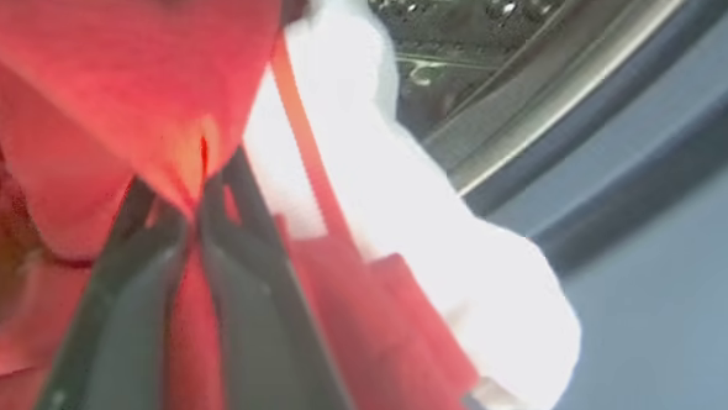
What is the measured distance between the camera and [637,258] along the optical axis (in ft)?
0.530

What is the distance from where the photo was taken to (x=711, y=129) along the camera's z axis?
0.150 meters

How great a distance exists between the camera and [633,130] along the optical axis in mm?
163

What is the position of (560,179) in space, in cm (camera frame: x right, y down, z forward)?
(5.0, -0.7, 17.6)

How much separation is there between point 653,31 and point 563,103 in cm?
2.8

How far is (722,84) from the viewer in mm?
148

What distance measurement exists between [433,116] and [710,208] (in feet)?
0.297

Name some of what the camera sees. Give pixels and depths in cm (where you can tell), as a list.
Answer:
- grey door seal [717,238]: 15.0 cm
- red-and-white clothes [85,78]

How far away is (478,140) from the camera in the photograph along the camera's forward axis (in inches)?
7.82

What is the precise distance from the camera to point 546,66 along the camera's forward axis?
185mm

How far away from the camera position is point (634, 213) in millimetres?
162

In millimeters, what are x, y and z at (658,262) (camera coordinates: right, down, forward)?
(64, 12, 158)

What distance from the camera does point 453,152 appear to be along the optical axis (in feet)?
0.674
